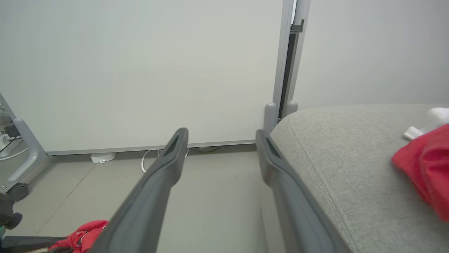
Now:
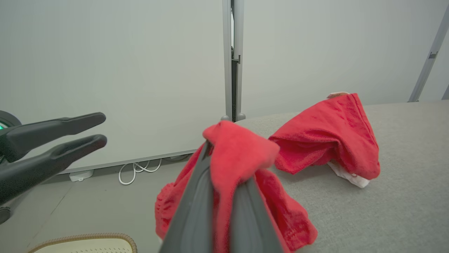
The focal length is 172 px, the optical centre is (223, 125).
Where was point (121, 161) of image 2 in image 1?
[144, 146]
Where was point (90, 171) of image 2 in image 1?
[113, 154]
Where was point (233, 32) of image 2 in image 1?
out of view
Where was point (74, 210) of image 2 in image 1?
[90, 196]
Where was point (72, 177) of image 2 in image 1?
[93, 158]
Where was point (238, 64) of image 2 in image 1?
[298, 35]
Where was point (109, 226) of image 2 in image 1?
hidden
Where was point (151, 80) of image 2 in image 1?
[183, 51]
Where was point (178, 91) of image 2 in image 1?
[215, 67]
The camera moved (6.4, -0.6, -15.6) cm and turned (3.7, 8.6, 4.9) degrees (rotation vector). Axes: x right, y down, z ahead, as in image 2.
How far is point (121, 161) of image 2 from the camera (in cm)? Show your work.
Match in image 1: (144, 146)
Lens distortion: small
Without the rotation = (144, 146) rotated by (-3.7, -8.6, -4.9) degrees = (112, 168)
Parallax in x = 112 - 121 = -9 px, too small to triangulate
Depth by eye: about 79.5 cm
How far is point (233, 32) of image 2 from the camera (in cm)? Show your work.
Match in image 1: out of view, so can't triangulate
Depth by eye: about 66.1 cm
